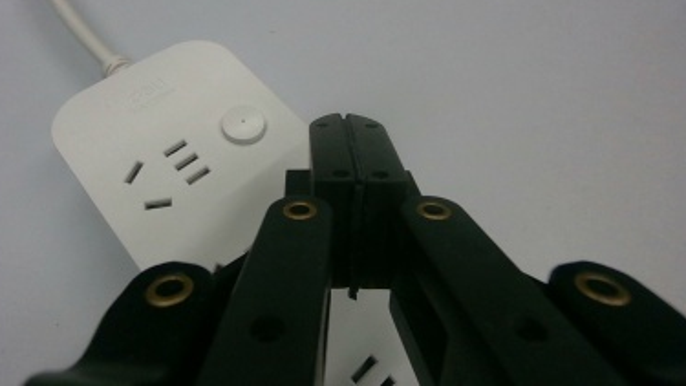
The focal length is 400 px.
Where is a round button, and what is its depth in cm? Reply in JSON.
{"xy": [244, 117], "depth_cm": 13.3}
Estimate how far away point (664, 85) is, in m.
0.206
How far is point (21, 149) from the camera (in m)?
0.157
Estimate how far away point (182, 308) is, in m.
0.058
